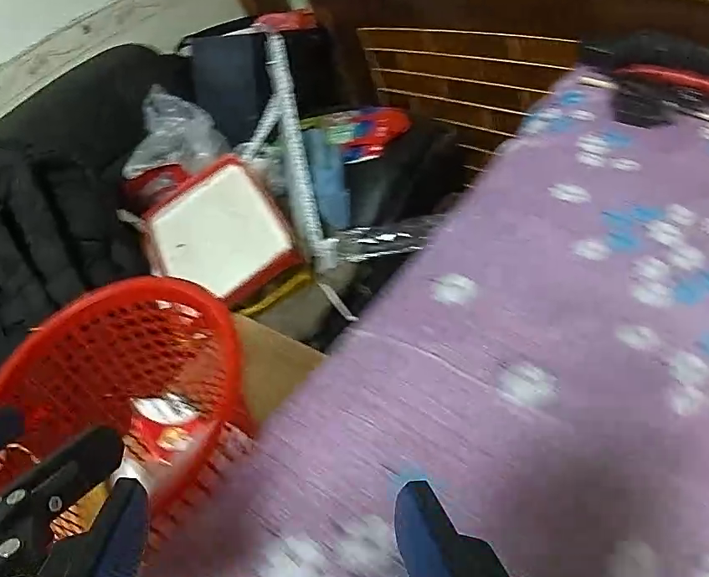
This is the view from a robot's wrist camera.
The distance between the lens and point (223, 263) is 78.4 centimetres.
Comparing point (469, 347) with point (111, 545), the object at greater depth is point (469, 347).
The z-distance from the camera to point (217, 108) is 105.3 centimetres.
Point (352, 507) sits 22.6 centimetres from the camera.
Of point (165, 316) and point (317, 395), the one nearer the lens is point (317, 395).
